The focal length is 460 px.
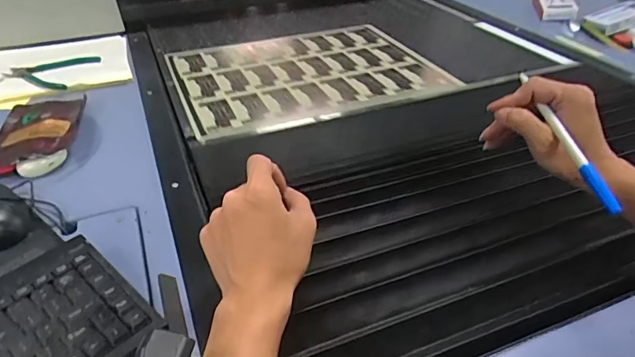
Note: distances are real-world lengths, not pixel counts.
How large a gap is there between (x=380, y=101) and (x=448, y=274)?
1.157ft

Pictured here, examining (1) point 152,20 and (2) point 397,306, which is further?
(1) point 152,20

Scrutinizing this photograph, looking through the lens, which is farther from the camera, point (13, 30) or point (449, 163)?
point (13, 30)

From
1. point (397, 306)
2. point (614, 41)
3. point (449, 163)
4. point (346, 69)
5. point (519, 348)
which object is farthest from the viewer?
point (614, 41)

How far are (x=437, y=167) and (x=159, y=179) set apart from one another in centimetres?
33.7

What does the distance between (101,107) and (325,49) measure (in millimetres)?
415

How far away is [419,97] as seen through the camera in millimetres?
729

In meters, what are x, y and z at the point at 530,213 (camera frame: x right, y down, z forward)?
(0.232, 0.038, 0.503)

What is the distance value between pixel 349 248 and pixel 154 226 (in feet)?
0.679

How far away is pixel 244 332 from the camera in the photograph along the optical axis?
1.011 feet

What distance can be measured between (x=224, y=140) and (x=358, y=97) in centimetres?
22.9

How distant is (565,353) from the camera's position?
0.375 meters

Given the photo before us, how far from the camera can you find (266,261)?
0.346 metres

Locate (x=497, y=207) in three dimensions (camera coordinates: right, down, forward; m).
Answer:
(0.199, 0.033, 0.511)

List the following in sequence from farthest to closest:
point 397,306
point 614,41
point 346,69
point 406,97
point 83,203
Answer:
point 614,41
point 346,69
point 406,97
point 83,203
point 397,306

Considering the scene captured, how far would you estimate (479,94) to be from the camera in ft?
2.416

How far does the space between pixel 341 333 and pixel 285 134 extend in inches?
12.43

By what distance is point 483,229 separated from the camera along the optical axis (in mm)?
486

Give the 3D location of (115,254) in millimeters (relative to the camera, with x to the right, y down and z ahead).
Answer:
(-198, 74, 452)

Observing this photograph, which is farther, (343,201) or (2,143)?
(2,143)

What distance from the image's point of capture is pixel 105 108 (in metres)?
0.697

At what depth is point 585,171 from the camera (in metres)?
0.387

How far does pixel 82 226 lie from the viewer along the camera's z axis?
48.9cm
